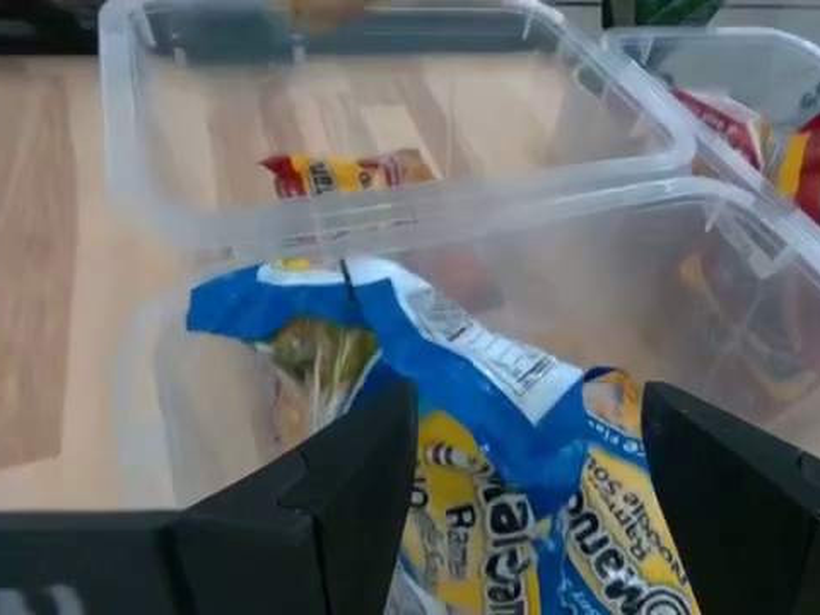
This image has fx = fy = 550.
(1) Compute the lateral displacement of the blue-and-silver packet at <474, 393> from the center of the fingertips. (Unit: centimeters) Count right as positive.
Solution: -1.1
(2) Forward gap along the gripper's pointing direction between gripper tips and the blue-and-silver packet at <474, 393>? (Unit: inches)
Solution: 0.8
